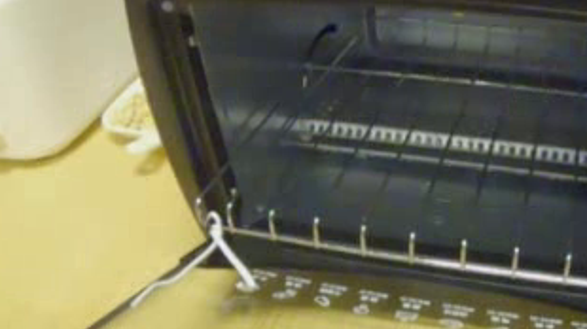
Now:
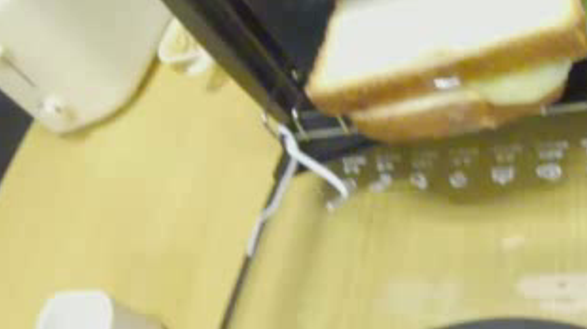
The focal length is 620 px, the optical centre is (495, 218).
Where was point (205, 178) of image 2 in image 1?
[109, 258]
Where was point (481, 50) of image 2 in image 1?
moved
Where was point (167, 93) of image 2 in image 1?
[97, 160]
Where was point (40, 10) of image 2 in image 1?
[15, 30]
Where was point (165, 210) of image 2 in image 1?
[61, 270]
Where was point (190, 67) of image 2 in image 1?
[129, 143]
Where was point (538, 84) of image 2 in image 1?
moved
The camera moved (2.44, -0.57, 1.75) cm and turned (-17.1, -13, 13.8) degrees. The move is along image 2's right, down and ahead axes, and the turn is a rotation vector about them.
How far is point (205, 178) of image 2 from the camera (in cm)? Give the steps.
In image 1: (109, 258)
Lens distortion: too large to triangulate
Depth ≈ 37.7 cm
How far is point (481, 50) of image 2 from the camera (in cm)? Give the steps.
In image 1: it moved, so can't triangulate
Depth ≈ 19.6 cm
